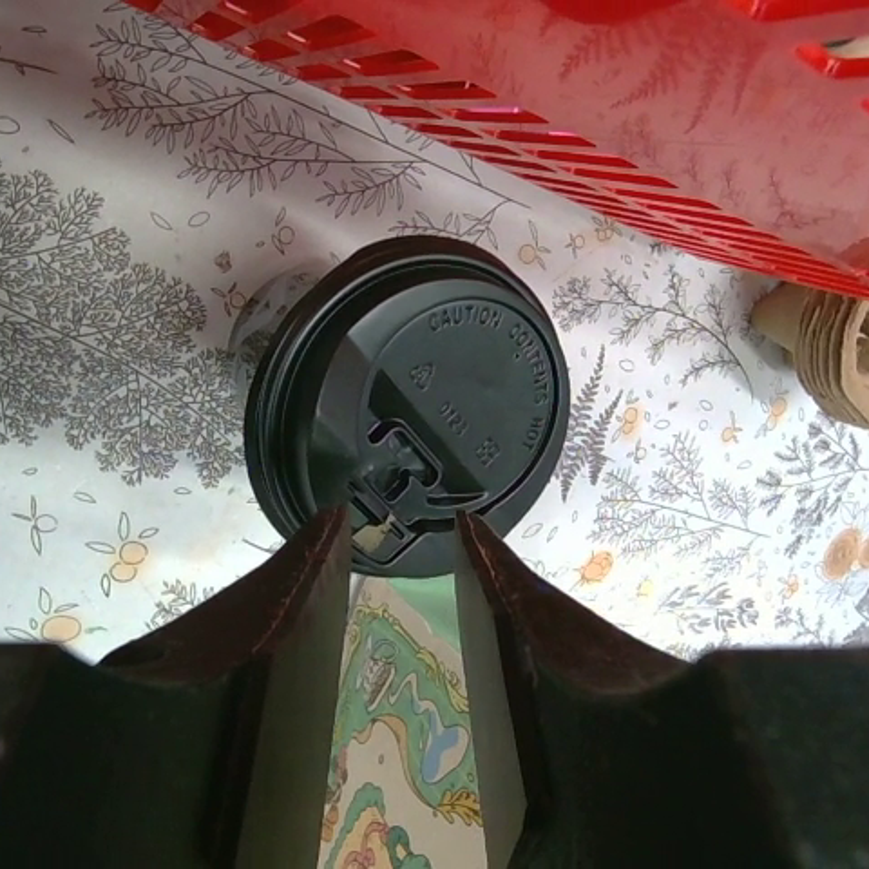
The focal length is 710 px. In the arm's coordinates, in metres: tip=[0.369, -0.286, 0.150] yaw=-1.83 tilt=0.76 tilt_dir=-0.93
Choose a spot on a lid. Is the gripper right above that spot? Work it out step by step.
Lid: at (413, 388)
Spot straight below the gripper: (359, 496)
Offset right in the image ≈ 0.015 m
Offset up in the image ≈ 0.024 m
Image right, in the arm's axes = (cos(yaw), sin(yaw)) = (cos(-1.83), sin(-1.83)) = (-0.256, -0.967)
Image up, in the arm's axes = (-sin(yaw), cos(yaw)) = (0.967, -0.256)
Move = offset right * image right + offset up * image up = 0.015 * (-0.256, -0.967) + 0.024 * (0.967, -0.256) = (0.019, -0.021) m
Target = tip + move = (0.369, -0.286) + (0.019, -0.021) = (0.388, -0.307) m
Distance to move = sqrt(0.019^2 + (-0.021)^2) = 0.028 m
Lined up (within 0.02 m)? 0.028 >= 0.02, so no
